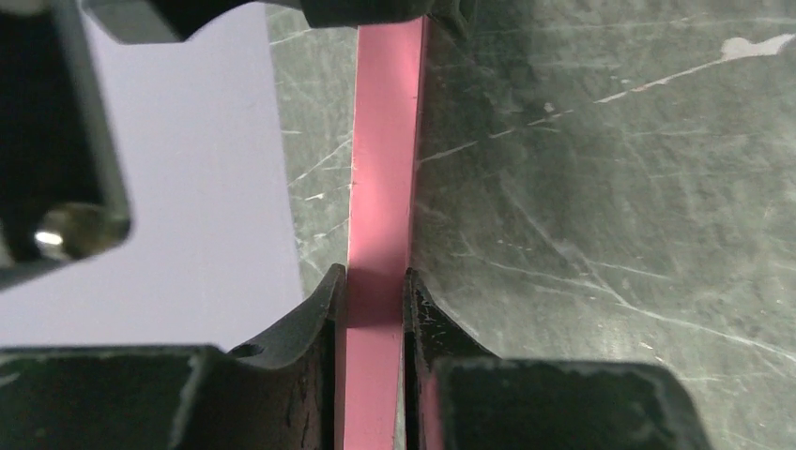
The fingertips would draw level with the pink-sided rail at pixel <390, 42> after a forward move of 3.8 cm.
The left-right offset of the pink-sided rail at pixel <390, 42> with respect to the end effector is 0.4 cm right.
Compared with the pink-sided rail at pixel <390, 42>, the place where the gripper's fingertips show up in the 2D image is lower.
